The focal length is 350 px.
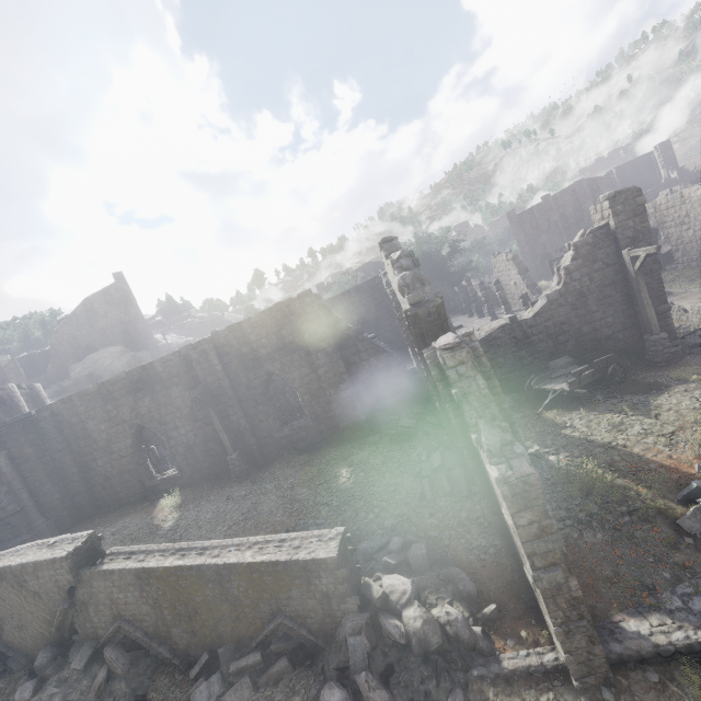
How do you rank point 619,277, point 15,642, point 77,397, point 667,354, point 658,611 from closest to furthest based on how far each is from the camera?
point 658,611, point 15,642, point 667,354, point 619,277, point 77,397

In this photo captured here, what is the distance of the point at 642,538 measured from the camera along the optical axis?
730cm

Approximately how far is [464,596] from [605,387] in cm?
1051

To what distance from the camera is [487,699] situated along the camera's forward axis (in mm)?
5949

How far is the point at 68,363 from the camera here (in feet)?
147

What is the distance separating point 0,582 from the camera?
8625mm

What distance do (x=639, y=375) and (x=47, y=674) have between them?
2008 centimetres

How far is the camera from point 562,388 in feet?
42.1

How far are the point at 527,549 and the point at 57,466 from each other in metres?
22.5

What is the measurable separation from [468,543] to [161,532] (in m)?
11.8

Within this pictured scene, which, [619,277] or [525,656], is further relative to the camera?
[619,277]

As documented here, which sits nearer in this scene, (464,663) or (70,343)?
(464,663)

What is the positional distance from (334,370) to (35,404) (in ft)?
77.6

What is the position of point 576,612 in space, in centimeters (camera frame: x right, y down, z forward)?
(354, 411, 549)

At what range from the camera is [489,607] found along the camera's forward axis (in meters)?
6.98

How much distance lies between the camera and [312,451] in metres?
17.0

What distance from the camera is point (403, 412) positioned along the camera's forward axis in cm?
1647

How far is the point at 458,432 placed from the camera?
6.42 m

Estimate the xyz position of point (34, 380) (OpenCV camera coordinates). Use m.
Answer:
(-38.94, 3.71, 43.19)

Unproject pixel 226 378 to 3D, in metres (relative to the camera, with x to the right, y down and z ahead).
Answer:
(-6.00, 1.35, 16.91)

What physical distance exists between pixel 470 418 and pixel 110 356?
158 feet

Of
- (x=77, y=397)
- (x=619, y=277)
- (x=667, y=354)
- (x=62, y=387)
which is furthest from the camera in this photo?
(x=62, y=387)

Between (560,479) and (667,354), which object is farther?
(667,354)
